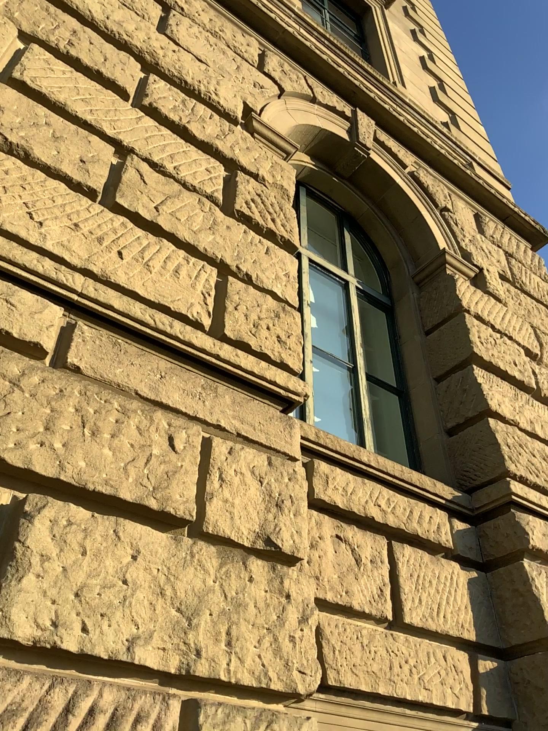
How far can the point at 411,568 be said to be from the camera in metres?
3.38

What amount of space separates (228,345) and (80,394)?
2.91ft

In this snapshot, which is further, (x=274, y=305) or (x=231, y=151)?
(x=231, y=151)

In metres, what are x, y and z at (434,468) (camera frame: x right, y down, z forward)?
(1.18, 0.80, 4.43)

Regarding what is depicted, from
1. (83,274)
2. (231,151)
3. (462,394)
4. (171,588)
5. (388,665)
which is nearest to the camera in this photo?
(171,588)

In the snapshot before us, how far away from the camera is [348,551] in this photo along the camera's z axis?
10.3 ft

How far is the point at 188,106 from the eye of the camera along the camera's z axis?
4004mm

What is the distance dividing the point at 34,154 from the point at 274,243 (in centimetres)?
145

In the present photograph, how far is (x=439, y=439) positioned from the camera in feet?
14.6

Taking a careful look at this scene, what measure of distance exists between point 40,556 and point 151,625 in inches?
16.5

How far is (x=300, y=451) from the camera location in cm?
320

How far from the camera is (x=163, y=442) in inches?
93.0

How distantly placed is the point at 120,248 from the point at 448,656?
2644 mm

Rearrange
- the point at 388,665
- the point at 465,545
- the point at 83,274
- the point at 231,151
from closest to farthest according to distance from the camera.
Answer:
the point at 83,274 → the point at 388,665 → the point at 465,545 → the point at 231,151

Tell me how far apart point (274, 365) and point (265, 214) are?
1186 millimetres

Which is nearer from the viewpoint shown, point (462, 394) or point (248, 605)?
point (248, 605)

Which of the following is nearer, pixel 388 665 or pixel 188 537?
pixel 188 537

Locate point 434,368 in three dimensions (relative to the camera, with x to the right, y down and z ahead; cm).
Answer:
(128, 8, 484)

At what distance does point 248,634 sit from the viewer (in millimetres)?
2145

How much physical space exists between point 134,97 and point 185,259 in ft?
4.13

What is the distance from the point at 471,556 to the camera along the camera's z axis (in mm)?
3691

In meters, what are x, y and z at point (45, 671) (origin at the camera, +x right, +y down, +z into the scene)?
(-0.63, 0.87, 1.68)

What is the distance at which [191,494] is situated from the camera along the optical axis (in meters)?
2.33
